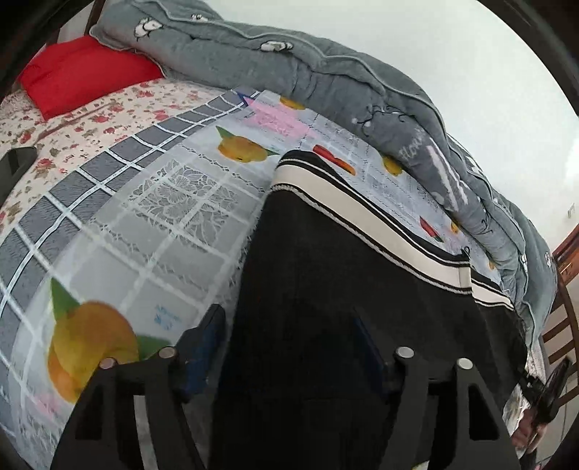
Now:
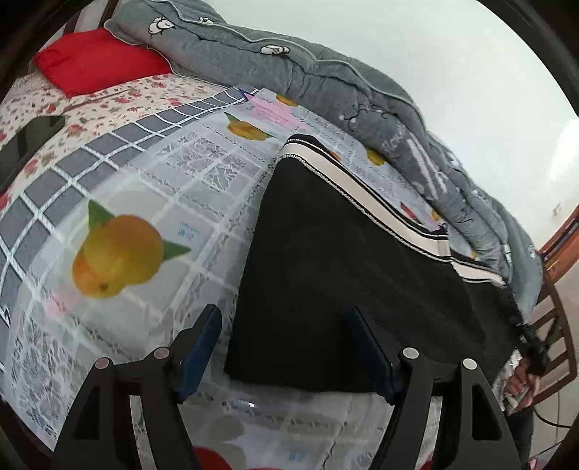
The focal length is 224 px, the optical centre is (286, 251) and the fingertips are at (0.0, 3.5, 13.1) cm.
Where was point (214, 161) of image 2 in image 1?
[198, 201]
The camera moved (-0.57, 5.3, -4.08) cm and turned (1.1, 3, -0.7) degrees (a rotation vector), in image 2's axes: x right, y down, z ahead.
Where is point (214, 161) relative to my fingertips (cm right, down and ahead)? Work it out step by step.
In image 1: (198, 201)
Lens distortion: too large to triangulate
Depth ≈ 20.3 cm
Right of the camera ≈ -7.2 cm
Down from the camera ≈ -9.0 cm
Offset = (right, down, depth) - fingertips = (-7.2, -9.0, 20.3) - (0.0, 3.5, 13.1) = (-7.2, -12.5, 7.2) cm
Between the fingers? no
